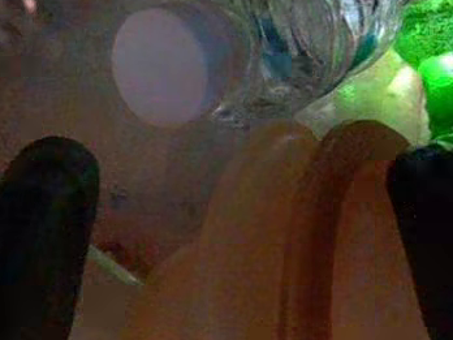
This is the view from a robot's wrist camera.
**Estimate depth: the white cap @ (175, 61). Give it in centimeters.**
Maybe 12.9 cm.

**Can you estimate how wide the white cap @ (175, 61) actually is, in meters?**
I'd estimate 0.031 m.

